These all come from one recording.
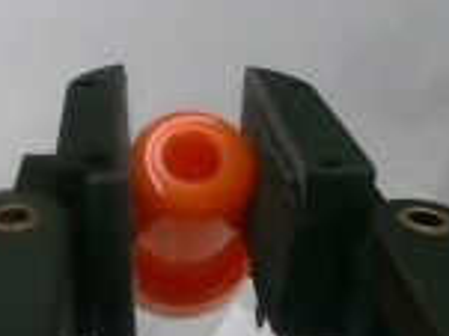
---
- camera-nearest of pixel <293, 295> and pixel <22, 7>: Pixel <293, 295>
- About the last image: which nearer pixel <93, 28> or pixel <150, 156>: Pixel <150, 156>
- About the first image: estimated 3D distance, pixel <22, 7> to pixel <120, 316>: 27.6cm
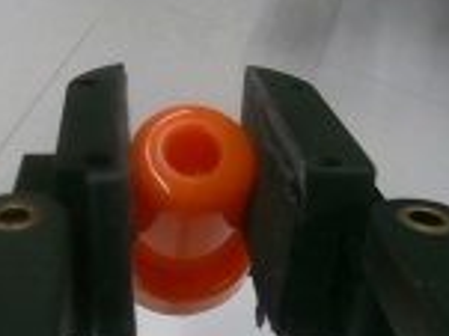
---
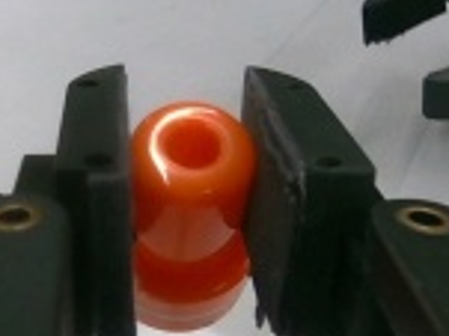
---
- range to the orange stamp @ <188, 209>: 9.6cm
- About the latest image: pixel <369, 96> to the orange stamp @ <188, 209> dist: 29.7cm
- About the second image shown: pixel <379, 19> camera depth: 31.3cm
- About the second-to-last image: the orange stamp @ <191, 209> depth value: 9.5cm
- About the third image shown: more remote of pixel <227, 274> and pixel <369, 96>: Pixel <369, 96>
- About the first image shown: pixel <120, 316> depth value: 8.2cm
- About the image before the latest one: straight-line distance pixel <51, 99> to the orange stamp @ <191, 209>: 15.3cm
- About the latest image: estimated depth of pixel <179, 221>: 9.7cm
